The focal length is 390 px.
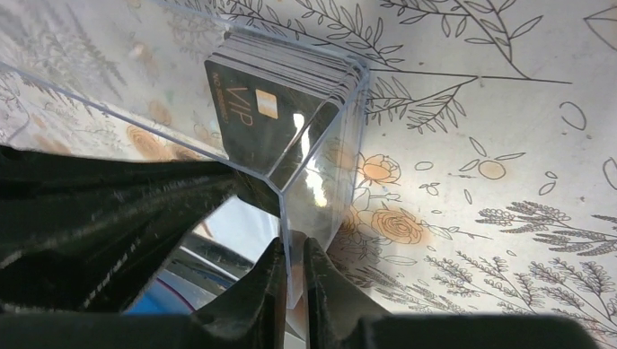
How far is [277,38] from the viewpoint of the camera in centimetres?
15.0

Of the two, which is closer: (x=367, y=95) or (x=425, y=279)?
(x=367, y=95)

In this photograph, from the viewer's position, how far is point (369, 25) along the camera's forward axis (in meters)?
0.128

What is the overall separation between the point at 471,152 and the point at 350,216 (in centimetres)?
8.4

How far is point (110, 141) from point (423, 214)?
256 mm

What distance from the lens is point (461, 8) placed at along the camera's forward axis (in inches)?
4.35

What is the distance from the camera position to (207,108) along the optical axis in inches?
8.12

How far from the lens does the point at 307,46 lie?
146 millimetres

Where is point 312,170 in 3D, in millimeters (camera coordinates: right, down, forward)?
(1, -2, 142)

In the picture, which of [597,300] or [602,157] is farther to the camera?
[597,300]

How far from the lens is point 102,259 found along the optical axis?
147mm

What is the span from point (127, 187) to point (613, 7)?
0.152m

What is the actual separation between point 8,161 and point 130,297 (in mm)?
72

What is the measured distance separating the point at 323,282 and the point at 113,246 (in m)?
0.096

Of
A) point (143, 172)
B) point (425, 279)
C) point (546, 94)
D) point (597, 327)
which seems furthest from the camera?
point (425, 279)

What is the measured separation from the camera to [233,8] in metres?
0.150

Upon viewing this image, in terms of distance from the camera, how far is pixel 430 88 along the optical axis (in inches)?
5.22

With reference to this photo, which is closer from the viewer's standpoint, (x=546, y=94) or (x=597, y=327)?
(x=546, y=94)

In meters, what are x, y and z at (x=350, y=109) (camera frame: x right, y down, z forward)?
(0.014, -0.023, 0.137)

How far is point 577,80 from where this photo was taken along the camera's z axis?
0.108m

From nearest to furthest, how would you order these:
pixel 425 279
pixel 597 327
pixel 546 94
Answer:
pixel 546 94 < pixel 597 327 < pixel 425 279

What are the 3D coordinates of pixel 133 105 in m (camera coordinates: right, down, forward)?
(-0.111, -0.044, 0.245)

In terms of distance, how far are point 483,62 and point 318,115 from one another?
0.052 m
